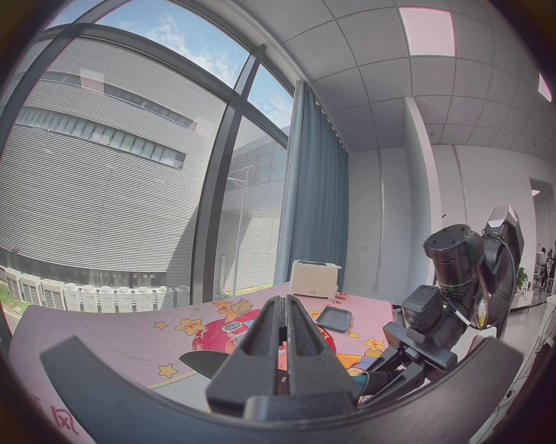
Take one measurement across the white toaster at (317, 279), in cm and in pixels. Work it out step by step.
Actual span ~ 22.1 cm
Edges: (290, 276), (337, 282)
Span in pixels = sqrt((337 - 290)**2 + (282 - 276)**2) = 47 px
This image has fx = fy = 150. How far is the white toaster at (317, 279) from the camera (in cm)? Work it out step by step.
Depth = focal length * actual span / span in pixels = 150 * 22.1 / 47 = 70.5 cm
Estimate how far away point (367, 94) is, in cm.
136.8
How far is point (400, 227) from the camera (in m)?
2.103
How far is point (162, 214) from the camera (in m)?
0.678
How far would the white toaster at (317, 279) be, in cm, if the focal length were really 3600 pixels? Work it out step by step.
Depth = focal length * actual span / span in pixels = 3600 * 22.1 / 47 = 1692.8 cm
